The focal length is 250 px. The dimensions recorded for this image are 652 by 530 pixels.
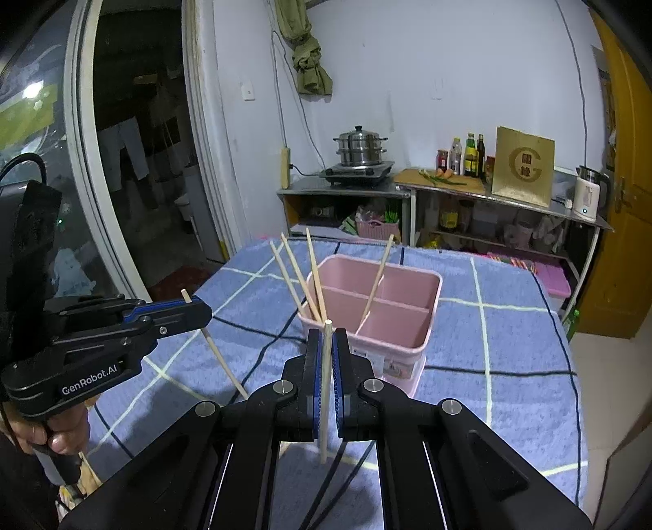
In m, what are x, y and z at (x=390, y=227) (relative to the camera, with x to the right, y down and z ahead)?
(0.330, -0.232, 1.206)

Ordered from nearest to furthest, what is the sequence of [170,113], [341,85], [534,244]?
[534,244]
[341,85]
[170,113]

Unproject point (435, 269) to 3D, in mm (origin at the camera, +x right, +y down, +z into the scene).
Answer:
(235, -9, 496)

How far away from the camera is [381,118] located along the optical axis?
4.322ft

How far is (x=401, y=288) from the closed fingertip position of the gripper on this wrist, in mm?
192

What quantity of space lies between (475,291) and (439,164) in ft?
3.80

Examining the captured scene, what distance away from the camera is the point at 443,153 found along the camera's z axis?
1231 millimetres

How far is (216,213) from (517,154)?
1.51 metres

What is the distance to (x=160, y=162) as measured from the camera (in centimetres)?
244.1

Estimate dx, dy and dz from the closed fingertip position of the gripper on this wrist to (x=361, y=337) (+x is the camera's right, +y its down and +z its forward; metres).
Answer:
(0.036, 0.027, 0.113)

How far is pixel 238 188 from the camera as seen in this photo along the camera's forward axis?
1.15 meters

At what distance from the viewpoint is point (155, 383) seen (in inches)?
12.75

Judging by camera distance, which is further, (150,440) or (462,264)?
(462,264)

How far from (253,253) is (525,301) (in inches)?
25.97

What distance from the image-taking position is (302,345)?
1.228 feet

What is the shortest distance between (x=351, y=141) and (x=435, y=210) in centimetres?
62.2

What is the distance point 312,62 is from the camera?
1.16m

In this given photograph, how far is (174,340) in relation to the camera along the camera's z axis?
41.1cm

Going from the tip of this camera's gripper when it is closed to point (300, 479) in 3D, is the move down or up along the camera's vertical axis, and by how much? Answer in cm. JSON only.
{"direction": "down", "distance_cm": 18.8}

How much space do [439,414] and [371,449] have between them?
0.23 meters

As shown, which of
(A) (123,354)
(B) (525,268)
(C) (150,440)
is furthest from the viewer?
(B) (525,268)

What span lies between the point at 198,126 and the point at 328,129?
87.7cm

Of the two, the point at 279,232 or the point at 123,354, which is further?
the point at 279,232

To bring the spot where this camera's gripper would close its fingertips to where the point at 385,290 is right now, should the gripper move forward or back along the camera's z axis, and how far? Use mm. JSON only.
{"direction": "forward", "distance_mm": 179}

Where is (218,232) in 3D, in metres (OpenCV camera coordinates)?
(-0.626, -0.246, 1.380)

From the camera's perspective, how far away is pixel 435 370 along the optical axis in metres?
0.30

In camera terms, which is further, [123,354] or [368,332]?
[368,332]
